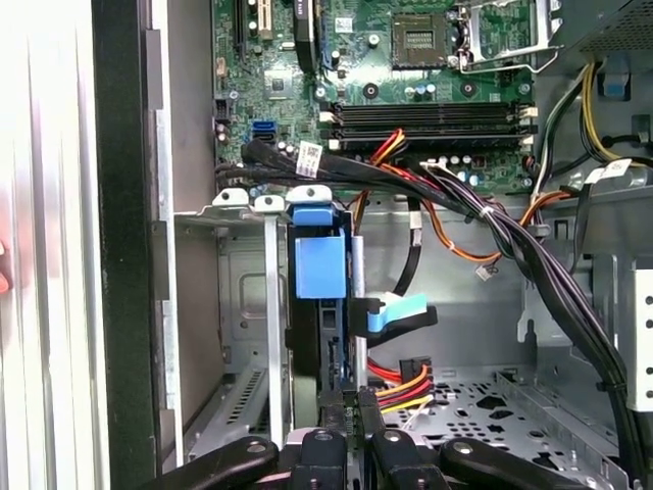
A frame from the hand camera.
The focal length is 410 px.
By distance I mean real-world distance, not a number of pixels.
Prompt: Compute the norm of the vector from the spot at pixel (332,162) to the spot at pixel (95,312). Reply in plain English.
Response: Roughly 23.8 cm.

Prompt: Estimate the distance from the camera to the spot at pixel (268,255). Reply in plain English.
Response: 17.5 cm, roughly.

Prompt: Camera-to-spot at pixel (95,312) range? Reply in plain English.
Response: Roughly 33.1 cm.

Prompt: Say which is more distant from the camera: the spot at pixel (126,81) or the spot at pixel (343,362). Reply in plain English.
Response: The spot at pixel (343,362) is more distant.

Prompt: I'd like the distance from the camera to the spot at pixel (366,48). Reply in plain English.
Response: Approximately 30.8 cm.

Prompt: If you stretched a string from the spot at pixel (343,362) straight to the spot at pixel (126,81), how long would it be? Reply in plain English.
Response: 14.5 cm

Prompt: Which is the more distant of the spot at pixel (283,425) and the spot at pixel (332,162)? Reply in plain English.
Response: Probably the spot at pixel (332,162).

Prompt: distance the spot at pixel (366,48) and the spot at pixel (283,425)
Reply in plain English.
Response: About 27.0 cm, straight-line.

